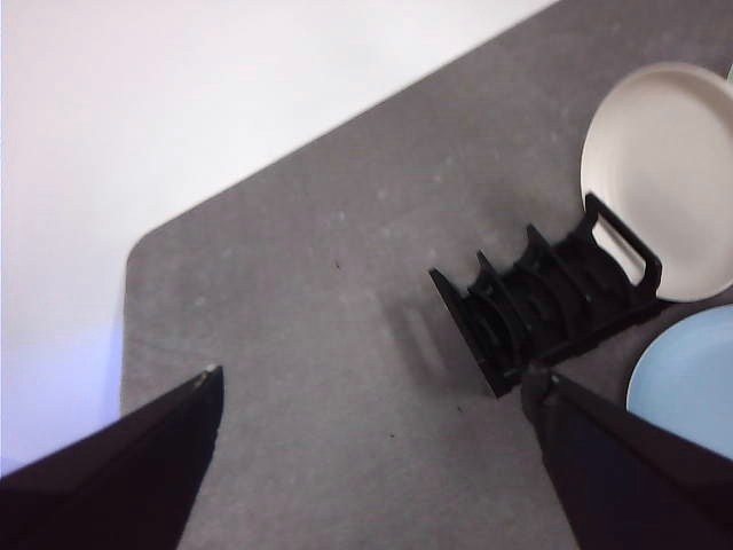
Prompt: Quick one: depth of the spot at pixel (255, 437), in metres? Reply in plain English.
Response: From the viewpoint of this photo, the spot at pixel (255, 437) is 0.591 m away.

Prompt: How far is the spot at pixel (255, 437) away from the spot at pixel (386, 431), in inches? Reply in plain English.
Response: The segment joining the spot at pixel (255, 437) and the spot at pixel (386, 431) has a length of 6.3 in.

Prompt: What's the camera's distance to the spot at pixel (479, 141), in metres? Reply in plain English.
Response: The spot at pixel (479, 141) sits 0.711 m from the camera.

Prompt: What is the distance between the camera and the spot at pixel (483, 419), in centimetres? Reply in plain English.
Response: From the lens, the spot at pixel (483, 419) is about 49.9 cm away.

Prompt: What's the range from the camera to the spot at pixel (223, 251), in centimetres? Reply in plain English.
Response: The spot at pixel (223, 251) sits 79.9 cm from the camera.

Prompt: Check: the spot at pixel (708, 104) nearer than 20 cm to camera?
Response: no

